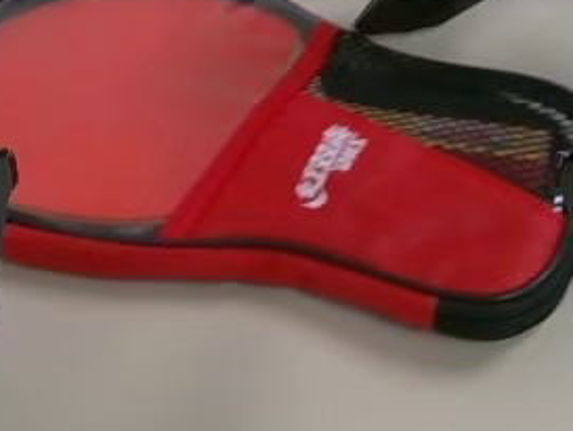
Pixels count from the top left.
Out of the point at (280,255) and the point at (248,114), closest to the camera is the point at (280,255).
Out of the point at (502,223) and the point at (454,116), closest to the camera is the point at (502,223).
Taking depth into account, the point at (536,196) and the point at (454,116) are 4.8 cm apart.
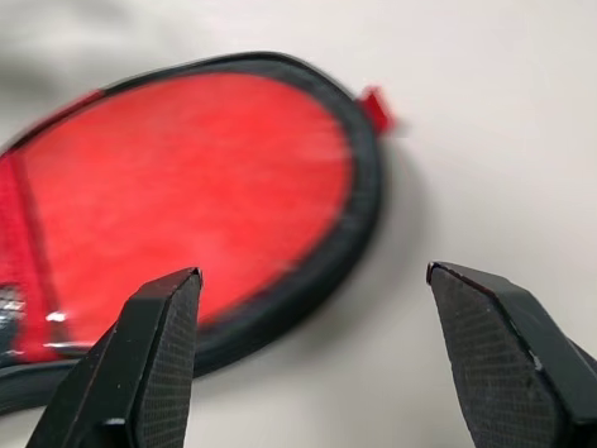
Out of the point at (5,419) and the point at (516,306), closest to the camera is the point at (516,306).
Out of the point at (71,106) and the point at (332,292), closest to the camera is the point at (332,292).
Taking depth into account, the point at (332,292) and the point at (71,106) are 17.1 cm apart.
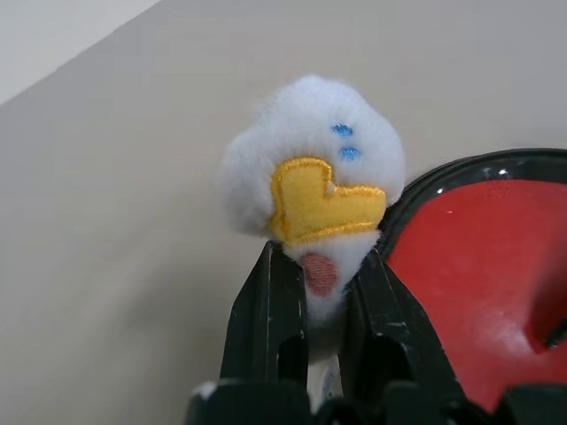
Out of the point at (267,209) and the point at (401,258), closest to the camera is the point at (267,209).
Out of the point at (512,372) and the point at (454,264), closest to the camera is the point at (512,372).
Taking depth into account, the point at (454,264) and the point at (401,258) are 2.3 cm apart.
